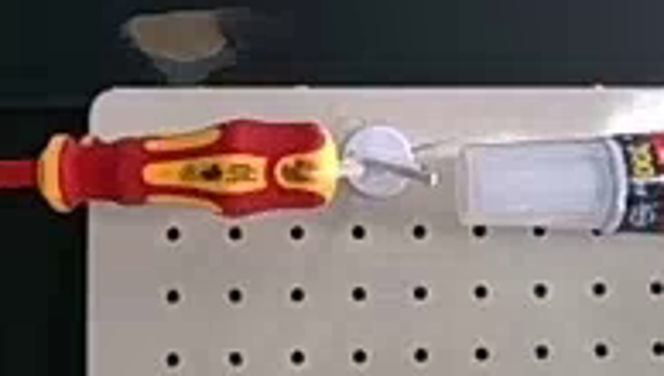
whats closer to the camera the surface at (32, 247) or the surface at (525, 203)
Reply in plain English.
Pretty sure it's the surface at (525, 203).

whats closer to the camera the surface at (456, 261) or the surface at (66, 148)
Reply in plain English.
Pretty sure it's the surface at (66, 148).

How far back from the lens is the surface at (124, 107)? Reply in plain English.
Approximately 0.347 metres.

Let me know the depth of the surface at (364, 76). Reply in plain English.
Depth: 0.375 metres.

Could you work out the distance between the surface at (66, 148) and the surface at (32, 247)? Reply in plain English.
I get 0.126 metres.

How far back from the lens is the surface at (107, 353)? Reply in plain English.
0.351 metres.

